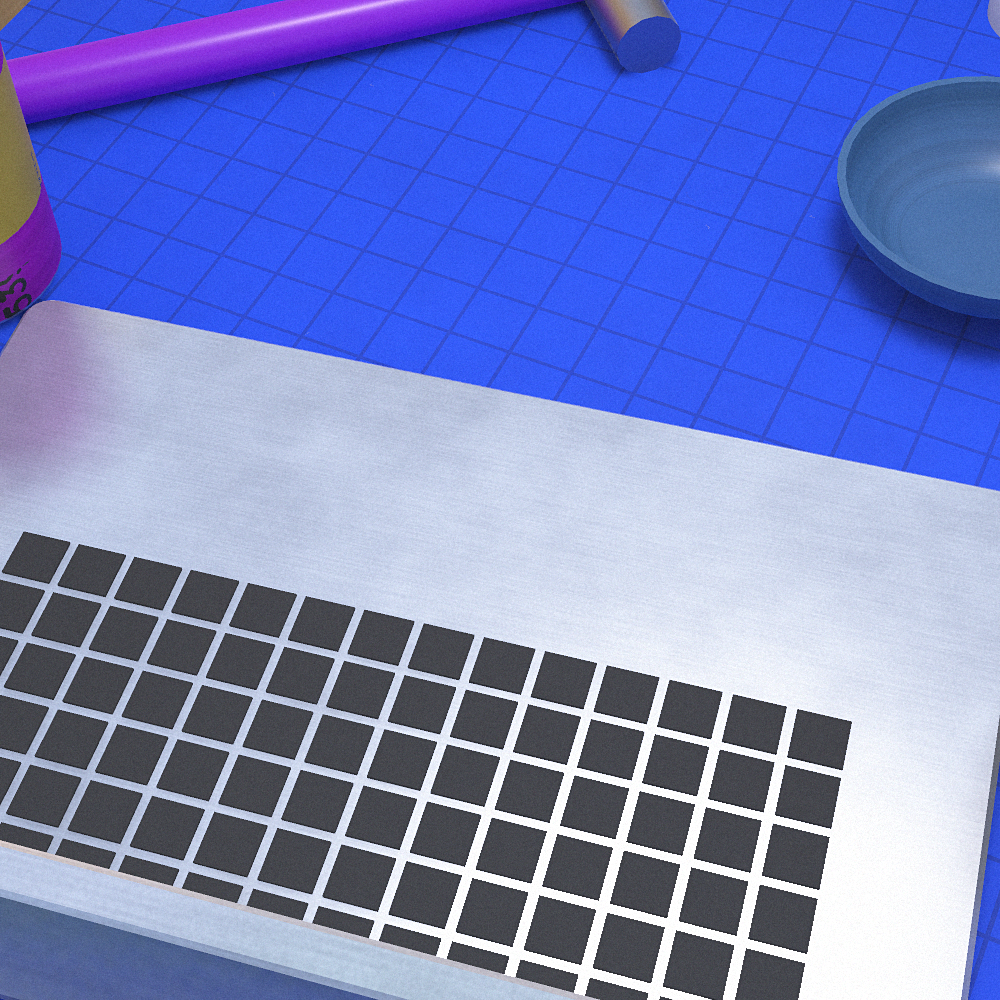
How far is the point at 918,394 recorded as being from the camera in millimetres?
604

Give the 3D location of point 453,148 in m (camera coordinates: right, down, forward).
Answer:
(-0.018, -0.136, 0.685)

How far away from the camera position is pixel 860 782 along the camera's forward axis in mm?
502

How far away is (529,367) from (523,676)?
5.27 inches

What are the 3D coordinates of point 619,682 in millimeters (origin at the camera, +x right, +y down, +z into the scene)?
(35, 54, 523)

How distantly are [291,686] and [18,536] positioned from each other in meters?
0.107

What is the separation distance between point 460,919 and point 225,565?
14.0cm

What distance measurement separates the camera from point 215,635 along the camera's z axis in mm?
538

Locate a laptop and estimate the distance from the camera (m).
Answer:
(470, 691), 0.522 m

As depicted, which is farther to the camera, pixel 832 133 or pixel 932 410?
pixel 832 133

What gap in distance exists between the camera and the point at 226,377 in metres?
0.601

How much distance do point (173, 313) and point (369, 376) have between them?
8.5cm

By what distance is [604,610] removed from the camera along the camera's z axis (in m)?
0.540

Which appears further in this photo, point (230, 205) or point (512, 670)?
point (230, 205)

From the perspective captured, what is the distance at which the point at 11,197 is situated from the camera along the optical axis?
60.1cm

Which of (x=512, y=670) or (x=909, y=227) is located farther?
(x=909, y=227)

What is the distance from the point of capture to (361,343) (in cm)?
62.5

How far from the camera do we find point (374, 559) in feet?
1.815
